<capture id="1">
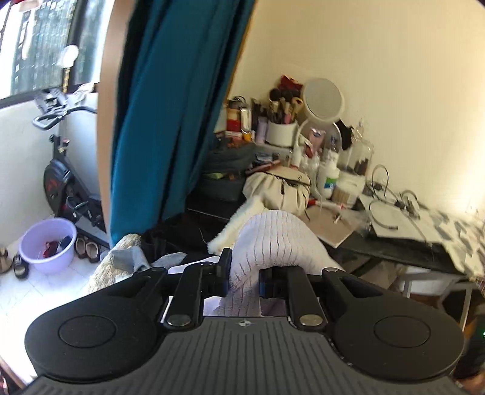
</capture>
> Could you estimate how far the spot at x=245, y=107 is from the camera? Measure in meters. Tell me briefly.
Roughly 0.877 m.
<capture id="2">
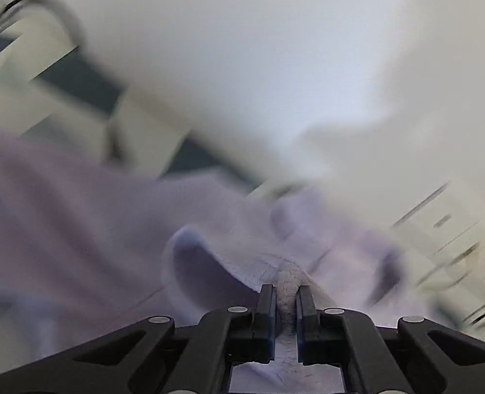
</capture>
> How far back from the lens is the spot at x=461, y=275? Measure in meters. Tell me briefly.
Around 0.511 m.
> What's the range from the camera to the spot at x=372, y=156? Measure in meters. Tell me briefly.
Looks like 0.418 m.
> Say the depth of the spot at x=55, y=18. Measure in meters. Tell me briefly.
The depth is 0.357 m.
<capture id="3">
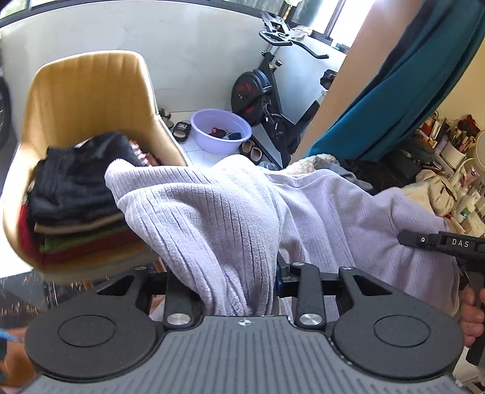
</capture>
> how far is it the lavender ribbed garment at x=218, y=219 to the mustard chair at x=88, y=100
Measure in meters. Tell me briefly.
Roughly 0.726 m.
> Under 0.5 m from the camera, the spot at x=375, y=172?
no
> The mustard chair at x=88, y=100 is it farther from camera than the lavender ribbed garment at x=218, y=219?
yes
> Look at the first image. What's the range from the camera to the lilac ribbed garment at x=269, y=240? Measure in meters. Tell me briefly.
It's roughly 0.107 m from the lens.
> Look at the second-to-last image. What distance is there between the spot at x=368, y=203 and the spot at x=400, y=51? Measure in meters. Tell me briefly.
I'd say 0.205 m.
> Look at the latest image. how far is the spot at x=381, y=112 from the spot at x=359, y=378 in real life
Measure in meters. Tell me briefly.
I get 0.785 m.
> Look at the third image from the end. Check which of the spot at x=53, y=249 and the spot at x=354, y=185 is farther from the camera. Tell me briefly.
It's the spot at x=53, y=249.
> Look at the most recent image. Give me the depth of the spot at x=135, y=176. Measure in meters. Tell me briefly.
0.110 m, roughly.
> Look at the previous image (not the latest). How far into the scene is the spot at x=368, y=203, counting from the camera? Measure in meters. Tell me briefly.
About 0.459 m.
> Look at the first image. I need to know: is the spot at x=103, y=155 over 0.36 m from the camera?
yes
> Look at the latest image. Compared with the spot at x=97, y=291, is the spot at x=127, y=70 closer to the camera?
no
